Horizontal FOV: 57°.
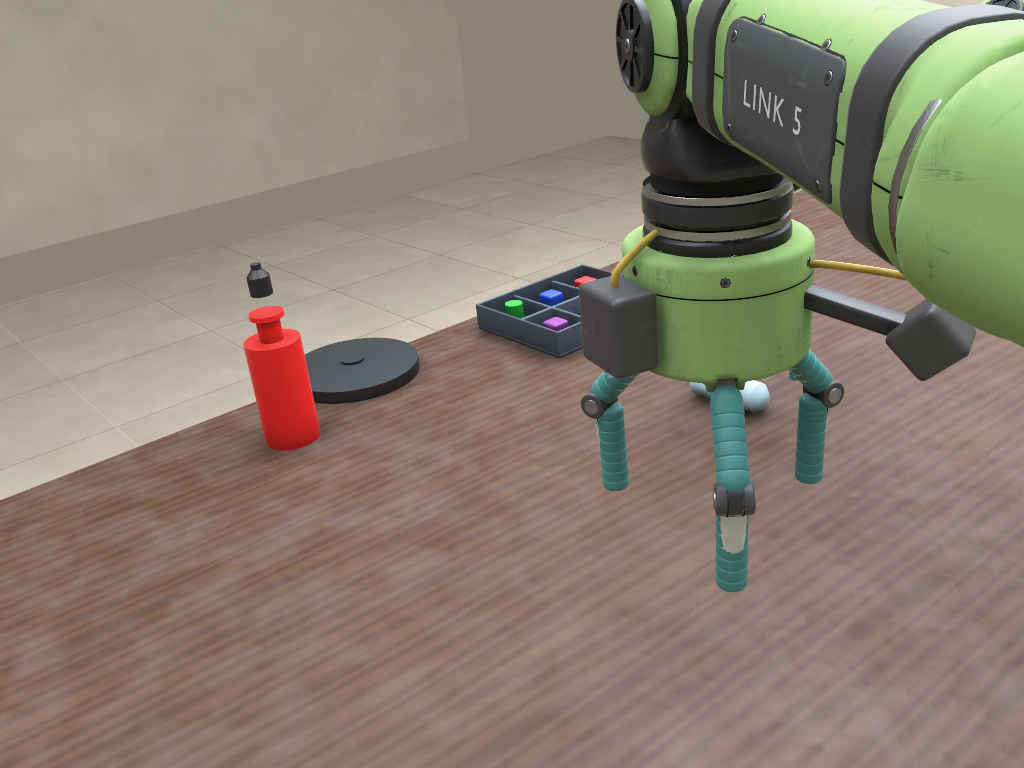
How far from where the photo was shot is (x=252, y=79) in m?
6.059

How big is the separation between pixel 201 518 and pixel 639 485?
46.4 cm

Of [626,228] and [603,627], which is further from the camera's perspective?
[626,228]

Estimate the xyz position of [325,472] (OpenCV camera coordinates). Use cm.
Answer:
(-21.1, 10.0, 107.2)

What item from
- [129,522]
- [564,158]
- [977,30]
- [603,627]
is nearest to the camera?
[977,30]

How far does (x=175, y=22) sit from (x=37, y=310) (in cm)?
218.5

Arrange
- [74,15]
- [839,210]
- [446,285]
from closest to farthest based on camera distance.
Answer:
[839,210], [446,285], [74,15]

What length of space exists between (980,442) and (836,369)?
0.222m

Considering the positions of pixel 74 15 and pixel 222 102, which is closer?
pixel 74 15

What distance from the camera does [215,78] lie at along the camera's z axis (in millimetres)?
5906

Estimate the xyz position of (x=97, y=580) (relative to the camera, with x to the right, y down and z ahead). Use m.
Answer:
(-0.403, 0.191, 0.922)

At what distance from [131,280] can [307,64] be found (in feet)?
7.435

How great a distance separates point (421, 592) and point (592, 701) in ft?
0.678

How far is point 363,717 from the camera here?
0.724 meters

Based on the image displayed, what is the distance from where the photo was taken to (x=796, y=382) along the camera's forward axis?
116.3 centimetres

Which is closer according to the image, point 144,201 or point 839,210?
point 839,210

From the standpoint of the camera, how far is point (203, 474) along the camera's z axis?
1.095 meters

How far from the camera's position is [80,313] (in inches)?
171.68

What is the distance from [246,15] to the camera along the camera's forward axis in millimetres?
5923

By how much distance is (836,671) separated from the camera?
72.0cm

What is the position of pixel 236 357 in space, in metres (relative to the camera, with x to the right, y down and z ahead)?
(-1.071, -0.103, 3.691)

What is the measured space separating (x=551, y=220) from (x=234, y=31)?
250.9cm

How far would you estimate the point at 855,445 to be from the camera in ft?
3.333
